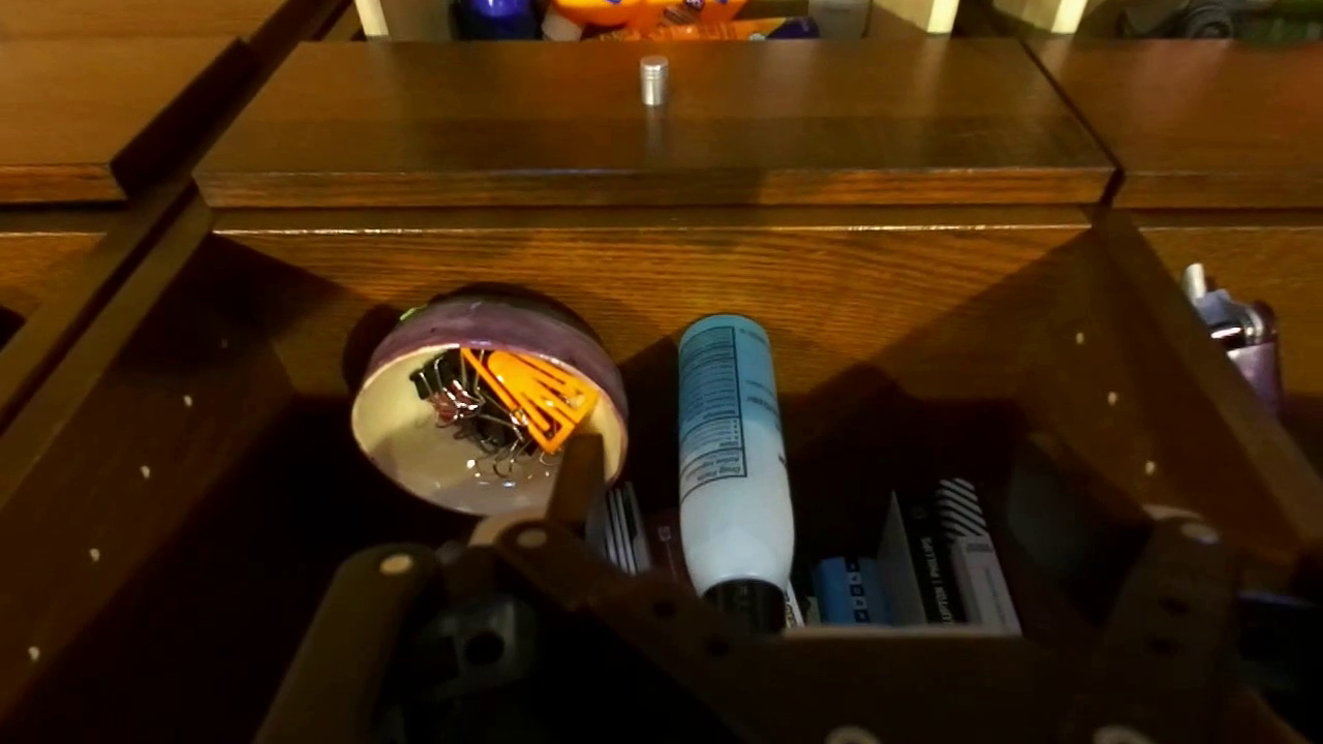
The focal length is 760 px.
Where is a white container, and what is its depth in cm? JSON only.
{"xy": [737, 518], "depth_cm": 25.2}
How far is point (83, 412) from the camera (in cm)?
22.3
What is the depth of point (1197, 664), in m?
0.082
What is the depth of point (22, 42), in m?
0.366
